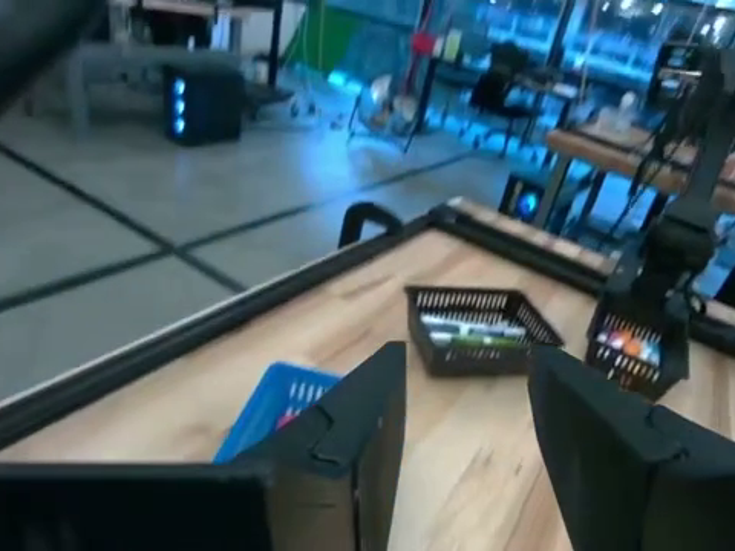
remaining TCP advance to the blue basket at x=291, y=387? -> Around 24.8 cm forward.
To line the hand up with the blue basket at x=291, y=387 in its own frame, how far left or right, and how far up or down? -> It's 11.9 cm left and 16.2 cm down.
